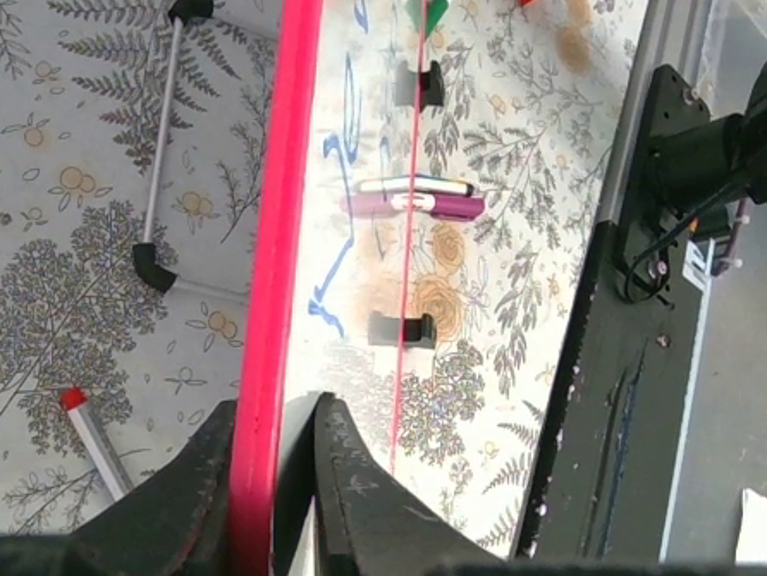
From the point of view of a person staring straight into this camera, is the metal rod near [177, 23] toward their right or left? -> Right
Should the operator aim the camera further right or left to push the metal rod near [177, 23] out of the frame sooner? -> Right
